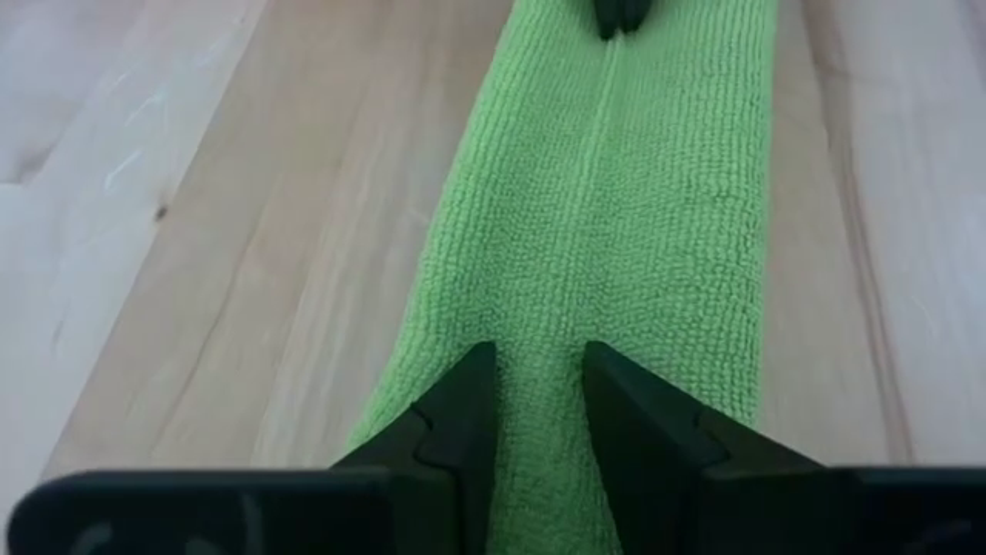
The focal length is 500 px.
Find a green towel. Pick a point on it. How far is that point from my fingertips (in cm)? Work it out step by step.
Where the fingertips would meet: at (542, 369), depth ≈ 11.0 cm
Green towel: at (596, 232), depth ≈ 12.0 cm
Forward = object depth - fingertip depth = 12.0 - 11.0 = 1.0 cm
Right of the fingertips ≈ 1.4 cm
Down from the fingertips ≈ -3.1 cm
Total distance = √(forward² + right² + down²) = √(1.0² + 1.4² + (-3.1)²) = 3.5 cm
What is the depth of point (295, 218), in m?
0.13
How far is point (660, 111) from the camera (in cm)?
12.9
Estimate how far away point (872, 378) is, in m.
0.10
